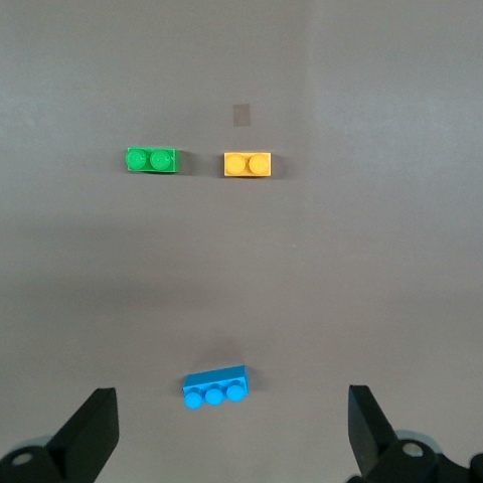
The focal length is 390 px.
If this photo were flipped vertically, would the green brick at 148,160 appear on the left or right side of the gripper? Left
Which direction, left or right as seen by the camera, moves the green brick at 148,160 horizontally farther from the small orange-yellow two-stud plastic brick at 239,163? Left
